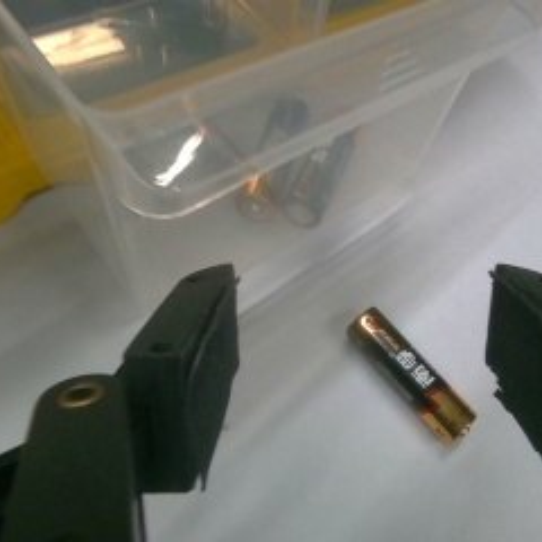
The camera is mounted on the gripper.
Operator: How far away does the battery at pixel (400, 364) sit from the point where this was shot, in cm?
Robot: approximately 15.8 cm
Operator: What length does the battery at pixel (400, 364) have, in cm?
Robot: approximately 4.9 cm
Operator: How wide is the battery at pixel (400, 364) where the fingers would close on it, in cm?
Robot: approximately 1.3 cm
